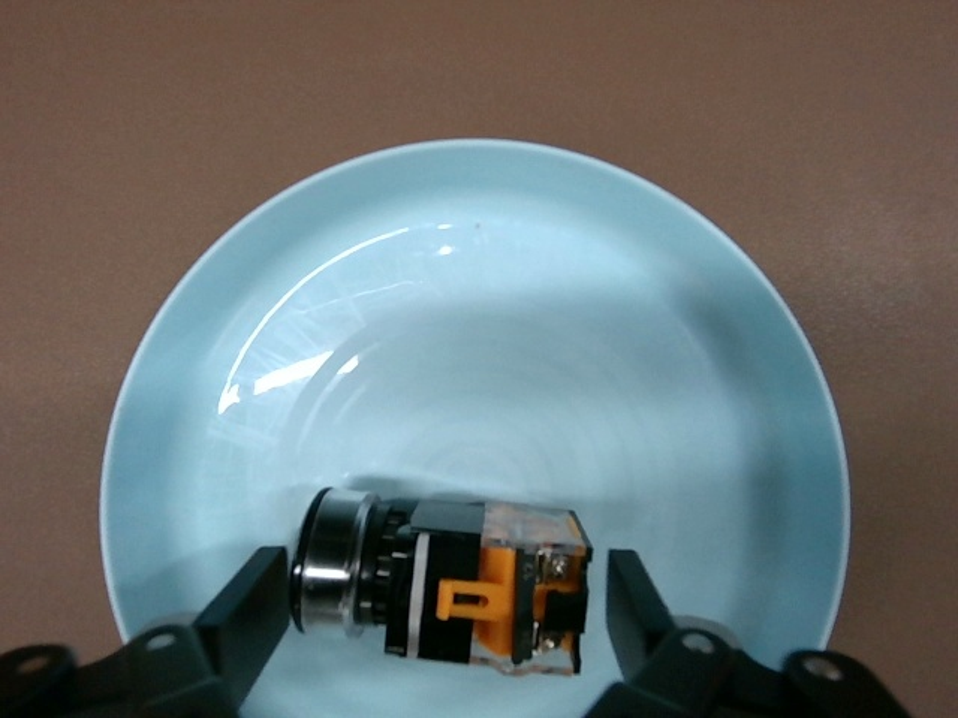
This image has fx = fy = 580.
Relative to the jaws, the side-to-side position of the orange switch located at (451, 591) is 3 mm to the right.
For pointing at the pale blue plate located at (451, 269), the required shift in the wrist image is up.
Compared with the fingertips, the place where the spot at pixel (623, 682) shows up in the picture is lower.
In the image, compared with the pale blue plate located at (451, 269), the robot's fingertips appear lower.
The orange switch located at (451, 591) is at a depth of 127 mm.
